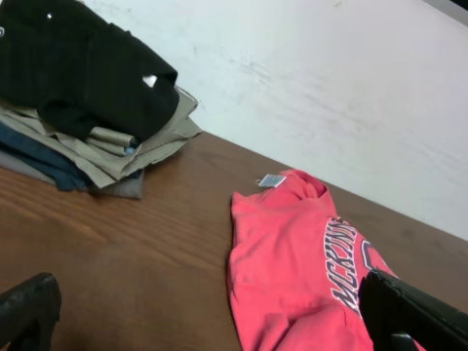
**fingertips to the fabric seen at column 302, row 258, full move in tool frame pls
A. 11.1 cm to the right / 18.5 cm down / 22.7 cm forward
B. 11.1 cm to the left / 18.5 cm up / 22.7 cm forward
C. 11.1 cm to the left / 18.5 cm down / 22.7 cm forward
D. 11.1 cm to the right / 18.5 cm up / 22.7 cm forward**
A

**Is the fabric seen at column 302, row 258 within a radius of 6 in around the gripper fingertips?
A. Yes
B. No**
B

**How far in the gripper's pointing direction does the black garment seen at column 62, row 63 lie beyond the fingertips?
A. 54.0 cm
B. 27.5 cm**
B

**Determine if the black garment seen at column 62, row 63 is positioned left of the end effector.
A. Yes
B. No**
A

